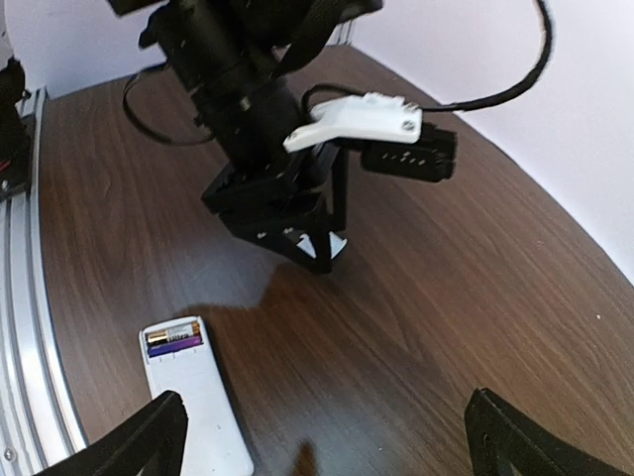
Relative to the small white rectangular remote control at (179, 361), is steering to the right a move away from or toward it? Answer in JSON.
=> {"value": "away from"}
If the gripper was sweeping leftward in the camera view to line up with the purple battery at (194, 341) and stopped now, which describes its error, stopped short or overshot? Answer in JSON.
=> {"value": "stopped short"}
To hold on to the small white rectangular remote control at (179, 361) for as long as possible while panning, which way should the camera go, left or right? Answer in JSON.
=> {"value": "left"}
